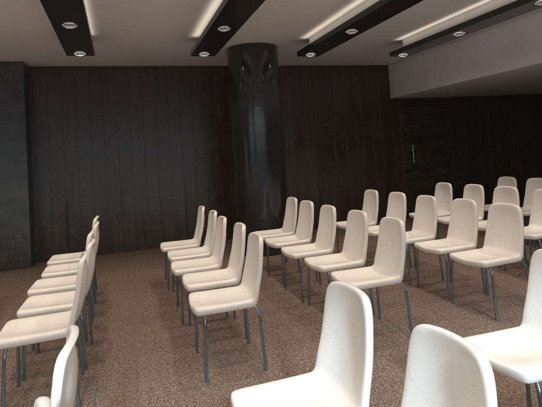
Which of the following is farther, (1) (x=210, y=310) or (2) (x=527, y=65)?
(2) (x=527, y=65)

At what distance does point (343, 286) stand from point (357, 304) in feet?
0.40

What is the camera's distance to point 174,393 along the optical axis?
3.23 m

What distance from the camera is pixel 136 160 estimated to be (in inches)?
316

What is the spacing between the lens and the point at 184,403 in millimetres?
3101

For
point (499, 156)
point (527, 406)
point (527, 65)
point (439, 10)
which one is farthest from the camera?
point (499, 156)

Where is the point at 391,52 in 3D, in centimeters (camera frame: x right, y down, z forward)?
(193, -239, 721)

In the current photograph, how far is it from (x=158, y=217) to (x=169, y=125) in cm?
161

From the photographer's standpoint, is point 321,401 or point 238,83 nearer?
point 321,401

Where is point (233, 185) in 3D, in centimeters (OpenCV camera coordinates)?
(-68, -34, 858)

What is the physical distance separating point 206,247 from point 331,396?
3.49 meters

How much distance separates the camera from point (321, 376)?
7.42 feet

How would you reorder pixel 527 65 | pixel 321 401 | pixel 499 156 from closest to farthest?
pixel 321 401, pixel 527 65, pixel 499 156

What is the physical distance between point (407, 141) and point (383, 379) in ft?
23.6

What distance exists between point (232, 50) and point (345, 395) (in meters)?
5.73

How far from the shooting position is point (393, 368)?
133 inches

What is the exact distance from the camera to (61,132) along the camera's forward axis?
7613 mm

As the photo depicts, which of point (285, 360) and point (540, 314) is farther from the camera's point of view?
point (285, 360)

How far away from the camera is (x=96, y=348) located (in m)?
4.06

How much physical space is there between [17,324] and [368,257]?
175 inches

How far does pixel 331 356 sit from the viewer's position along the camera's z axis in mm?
2252

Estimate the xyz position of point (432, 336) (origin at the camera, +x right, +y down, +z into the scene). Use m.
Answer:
(0.53, 0.43, 1.62)

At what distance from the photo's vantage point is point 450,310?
4374 mm
